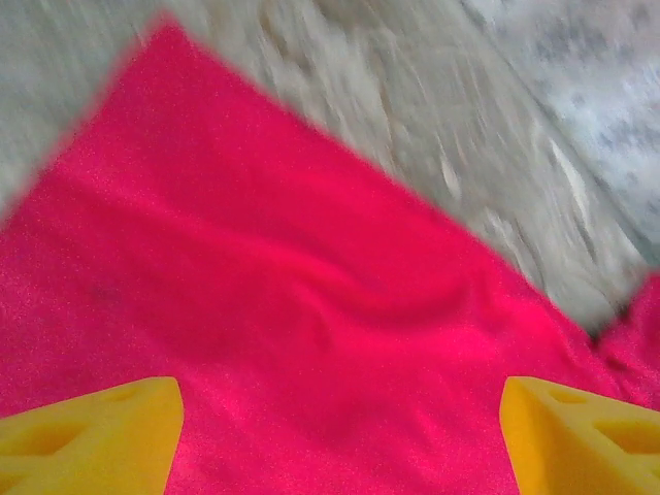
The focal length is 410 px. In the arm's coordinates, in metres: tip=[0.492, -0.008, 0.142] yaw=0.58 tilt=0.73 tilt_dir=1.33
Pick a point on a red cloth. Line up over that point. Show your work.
Red cloth: at (204, 242)
Going straight down, the gripper lands at: (203, 326)
Offset right in the picture ≈ 0.000 m
Offset up in the picture ≈ 0.040 m
Picture right, in the arm's axes = (cos(yaw), sin(yaw)) = (cos(0.58), sin(0.58)) = (0.836, 0.548)
Picture up, in the arm's axes = (-sin(yaw), cos(yaw)) = (-0.548, 0.836)
Move = offset right × picture right + offset up × picture up = 0.000 × (0.836, 0.548) + 0.040 × (-0.548, 0.836) = (-0.022, 0.033) m
Target = tip + move = (0.492, -0.008) + (-0.022, 0.033) = (0.470, 0.025) m
Length of the move = √((-0.022)² + 0.033²) = 0.040 m
Lined up already (within 0.02 m)? 0.040 ≥ 0.02, so no
